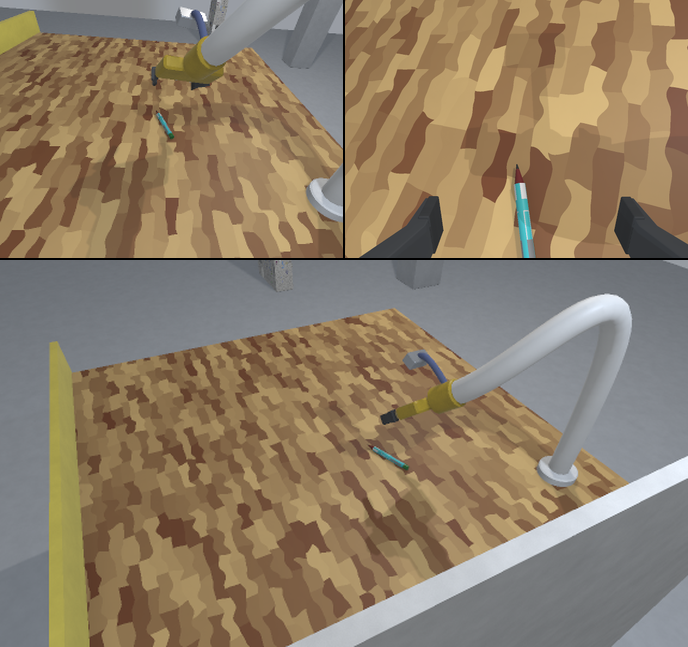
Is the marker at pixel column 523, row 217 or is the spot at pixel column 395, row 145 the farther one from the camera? The spot at pixel column 395, row 145.
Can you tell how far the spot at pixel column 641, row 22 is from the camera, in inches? 12.5 inches.
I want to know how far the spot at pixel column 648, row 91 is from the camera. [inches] 10.8 inches.
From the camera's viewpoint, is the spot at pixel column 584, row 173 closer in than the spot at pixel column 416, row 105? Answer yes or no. Yes.
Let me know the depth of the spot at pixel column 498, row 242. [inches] 9.5 inches.
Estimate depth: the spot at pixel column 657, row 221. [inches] 8.8 inches.
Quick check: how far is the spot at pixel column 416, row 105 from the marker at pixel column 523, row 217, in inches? 8.4 inches.
